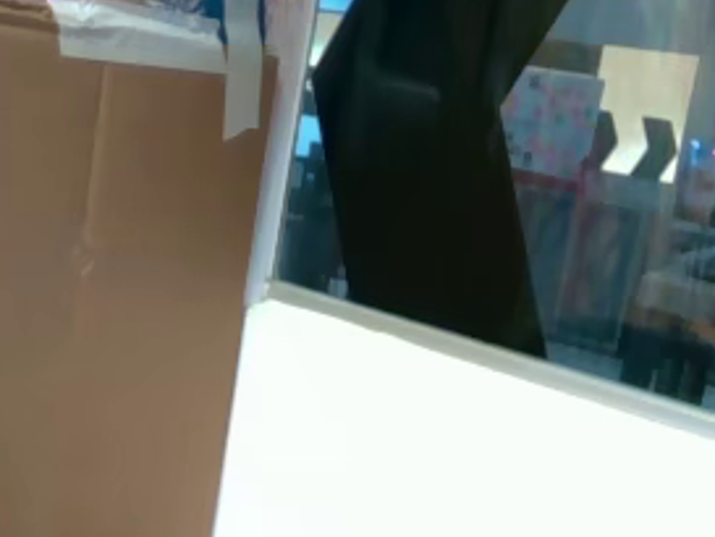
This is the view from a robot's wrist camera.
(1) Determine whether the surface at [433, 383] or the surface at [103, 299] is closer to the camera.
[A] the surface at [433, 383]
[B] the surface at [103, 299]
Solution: B
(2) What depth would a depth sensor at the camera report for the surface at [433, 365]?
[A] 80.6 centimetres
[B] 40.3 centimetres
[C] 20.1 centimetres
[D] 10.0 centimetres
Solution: A
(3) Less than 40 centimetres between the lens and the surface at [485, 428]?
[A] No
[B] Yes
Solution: A
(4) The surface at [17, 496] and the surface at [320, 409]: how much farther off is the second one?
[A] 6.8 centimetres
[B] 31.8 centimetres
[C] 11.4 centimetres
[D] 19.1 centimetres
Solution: D
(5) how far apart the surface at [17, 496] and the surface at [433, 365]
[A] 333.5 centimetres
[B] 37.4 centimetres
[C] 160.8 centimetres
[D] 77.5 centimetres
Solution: B
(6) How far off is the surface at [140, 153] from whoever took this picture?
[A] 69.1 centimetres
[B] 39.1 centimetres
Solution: A
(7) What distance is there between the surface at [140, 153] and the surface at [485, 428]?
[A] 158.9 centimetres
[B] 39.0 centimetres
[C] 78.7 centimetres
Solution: B
